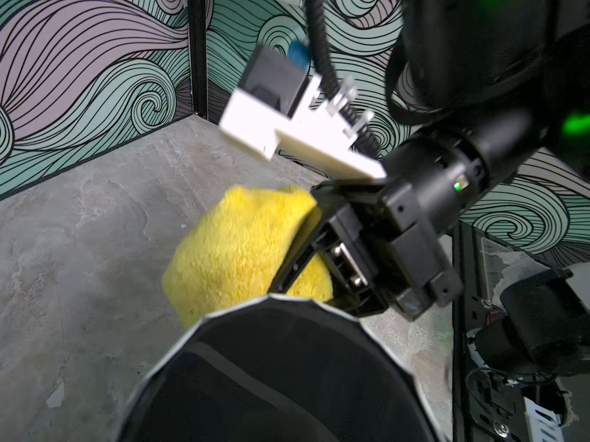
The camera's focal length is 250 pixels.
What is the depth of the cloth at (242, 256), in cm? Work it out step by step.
Physical size ≈ 5.2 cm
Edge pixels: (192, 229), (274, 274)
Apparent size = √((274 − 192)² + (274 − 229)²) = 94 px
Distance = focal length × physical size / apparent size = 250 × 5.2 / 94 = 13.8 cm
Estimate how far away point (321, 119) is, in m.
0.13
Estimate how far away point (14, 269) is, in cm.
33.4
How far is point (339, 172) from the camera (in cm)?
14.0
